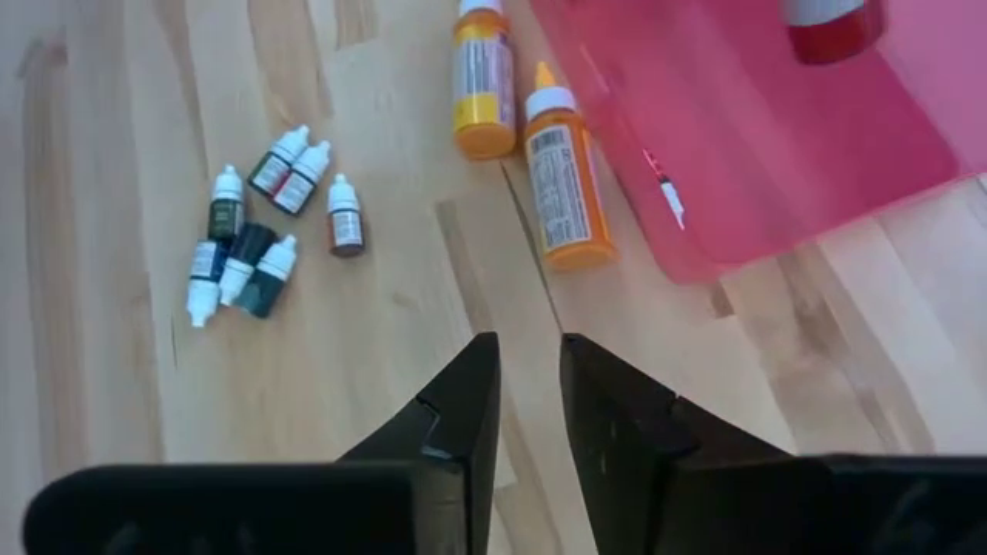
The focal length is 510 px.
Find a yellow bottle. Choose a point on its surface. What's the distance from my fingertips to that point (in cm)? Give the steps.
Where the fingertips would meet: at (540, 361), depth ≈ 10.9 cm
Yellow bottle: at (577, 245), depth ≈ 23.9 cm
Forward = object depth − fingertip depth = 23.9 − 10.9 = 13.0 cm
Right of the fingertips ≈ 3.0 cm
Down from the fingertips ≈ -3.3 cm
Straight-line distance = √(forward² + right² + down²) = √(13.0² + 3.0² + (-3.3)²) = 13.7 cm
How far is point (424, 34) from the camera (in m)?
0.323
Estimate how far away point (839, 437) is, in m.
0.233
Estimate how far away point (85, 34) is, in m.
0.358
